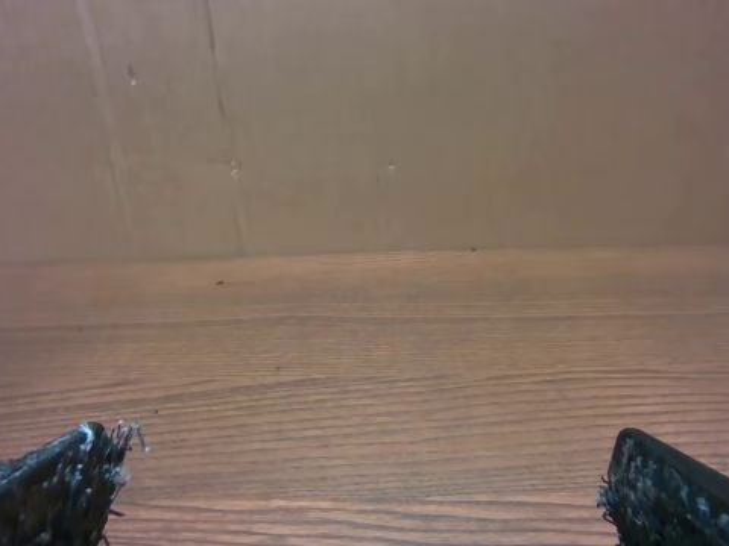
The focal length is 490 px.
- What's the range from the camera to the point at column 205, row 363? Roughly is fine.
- approximately 44 cm
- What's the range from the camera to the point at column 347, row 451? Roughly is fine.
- approximately 34 cm
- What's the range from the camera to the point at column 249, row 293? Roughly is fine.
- approximately 55 cm
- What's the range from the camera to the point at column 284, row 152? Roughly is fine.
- approximately 59 cm
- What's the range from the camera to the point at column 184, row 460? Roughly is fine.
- approximately 34 cm
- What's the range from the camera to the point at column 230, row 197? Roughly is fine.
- approximately 62 cm
